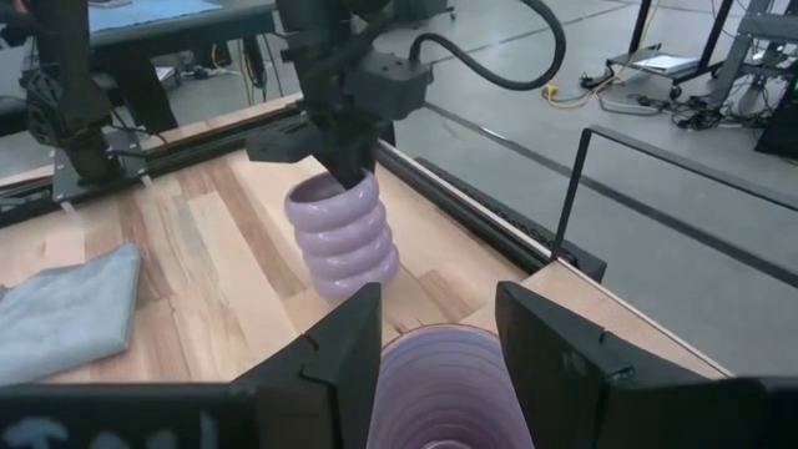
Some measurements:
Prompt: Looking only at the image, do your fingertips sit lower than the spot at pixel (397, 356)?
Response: No.

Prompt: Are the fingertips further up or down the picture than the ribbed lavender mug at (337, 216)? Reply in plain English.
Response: The fingertips are further down in the picture.

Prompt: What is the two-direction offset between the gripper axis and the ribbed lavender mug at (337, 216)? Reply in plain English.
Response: The alignment correction needed for the ribbed lavender mug at (337, 216) in the end effector's frame is 6.1 cm left and 5.0 cm down.

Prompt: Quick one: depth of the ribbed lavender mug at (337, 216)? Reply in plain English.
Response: In this image, the depth of the ribbed lavender mug at (337, 216) is roughly 32.4 cm.

